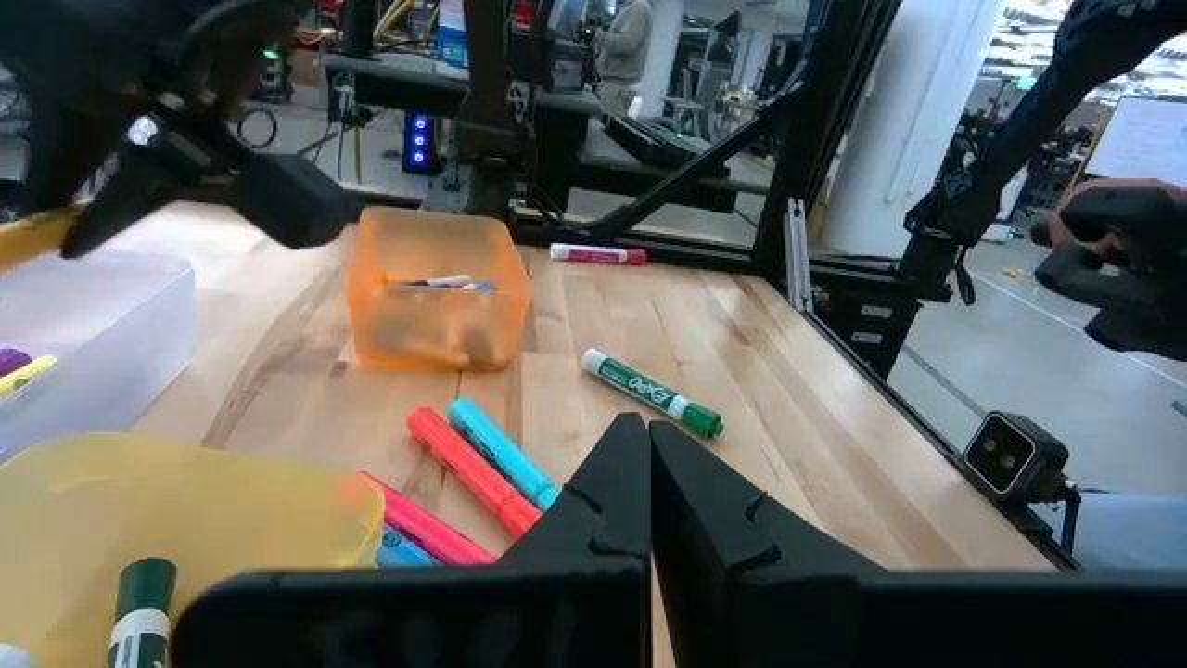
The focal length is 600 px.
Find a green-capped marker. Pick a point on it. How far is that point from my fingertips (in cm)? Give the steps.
Where the fingertips would meet: at (654, 444), depth ≈ 11.0 cm
Green-capped marker: at (698, 418), depth ≈ 42.0 cm
Forward = object depth - fingertip depth = 42.0 - 11.0 = 31.0 cm
Right of the fingertips ≈ 5.9 cm
Down from the fingertips ≈ 3.6 cm
Total distance = sqrt(forward^2 + right^2 + down^2) = sqrt(31.0^2 + 5.9^2 + 3.6^2) = 31.8 cm
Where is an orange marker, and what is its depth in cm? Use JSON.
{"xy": [516, 513], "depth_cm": 30.9}
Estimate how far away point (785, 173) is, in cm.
76.4
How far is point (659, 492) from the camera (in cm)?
8.4
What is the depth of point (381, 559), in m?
0.274
